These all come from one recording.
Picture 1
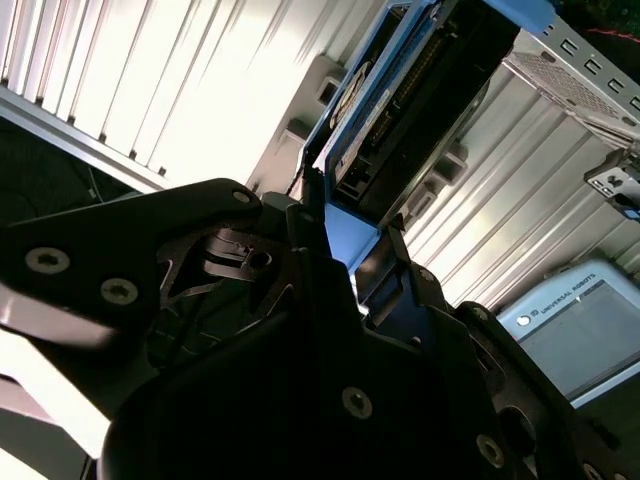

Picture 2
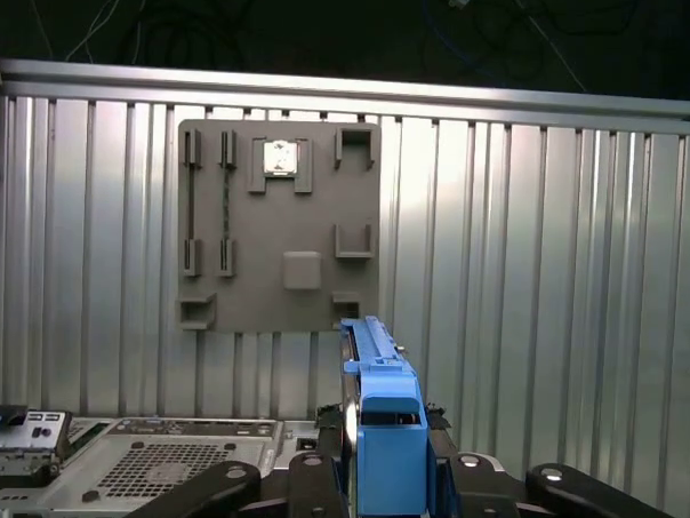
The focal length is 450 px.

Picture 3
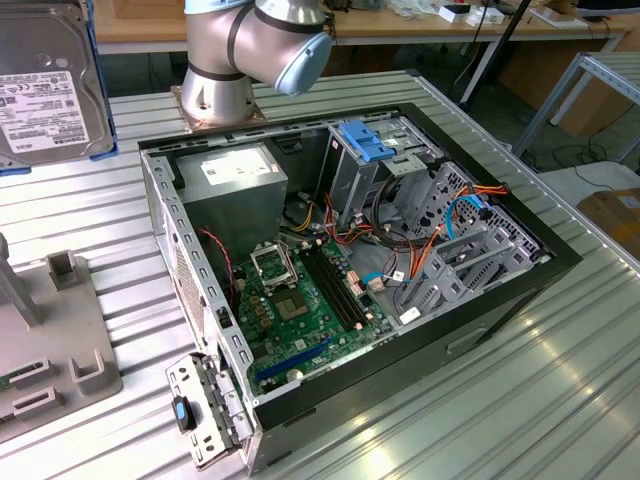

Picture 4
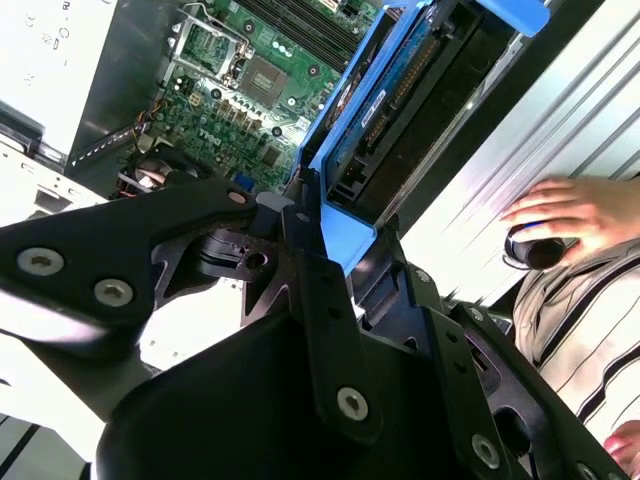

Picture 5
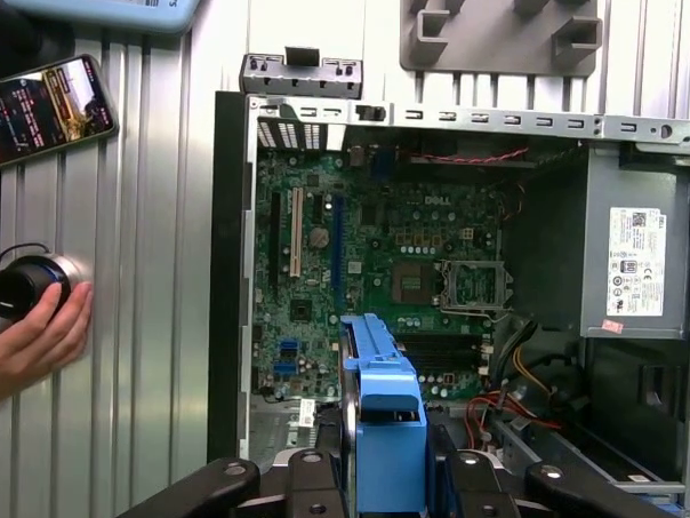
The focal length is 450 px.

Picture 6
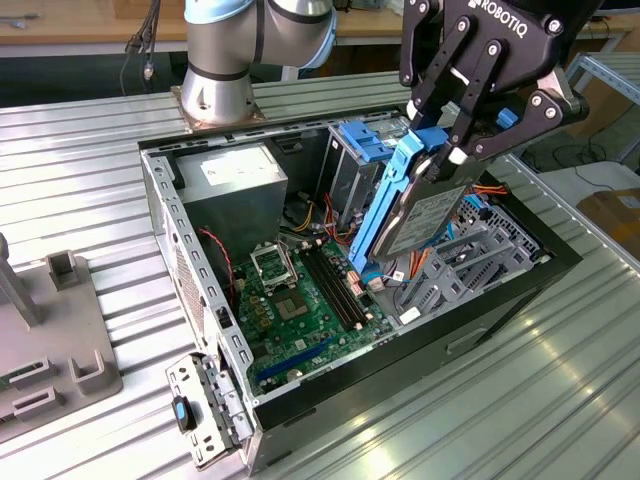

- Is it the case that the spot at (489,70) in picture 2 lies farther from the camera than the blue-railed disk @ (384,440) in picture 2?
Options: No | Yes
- Yes
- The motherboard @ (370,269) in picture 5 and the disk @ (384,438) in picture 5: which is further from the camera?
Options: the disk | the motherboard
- the motherboard
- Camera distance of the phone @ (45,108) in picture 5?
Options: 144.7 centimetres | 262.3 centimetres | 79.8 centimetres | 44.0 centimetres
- 44.0 centimetres
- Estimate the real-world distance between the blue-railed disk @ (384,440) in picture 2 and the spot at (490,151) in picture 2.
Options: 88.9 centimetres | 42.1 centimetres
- 42.1 centimetres
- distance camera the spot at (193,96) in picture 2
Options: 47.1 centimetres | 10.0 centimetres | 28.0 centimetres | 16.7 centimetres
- 47.1 centimetres
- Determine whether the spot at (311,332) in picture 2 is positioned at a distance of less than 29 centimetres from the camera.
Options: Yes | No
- No
